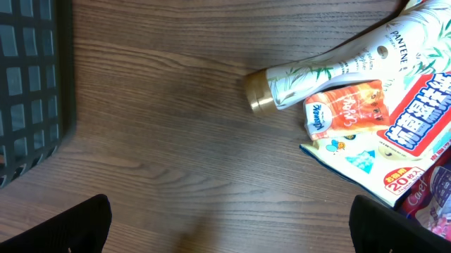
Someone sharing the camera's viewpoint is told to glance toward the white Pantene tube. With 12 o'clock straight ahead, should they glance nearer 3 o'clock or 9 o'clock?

3 o'clock.

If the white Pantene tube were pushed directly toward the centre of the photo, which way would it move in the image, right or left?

Left.

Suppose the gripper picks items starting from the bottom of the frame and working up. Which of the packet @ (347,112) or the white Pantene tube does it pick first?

The packet.

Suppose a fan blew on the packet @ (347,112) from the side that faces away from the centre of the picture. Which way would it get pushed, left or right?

Left.

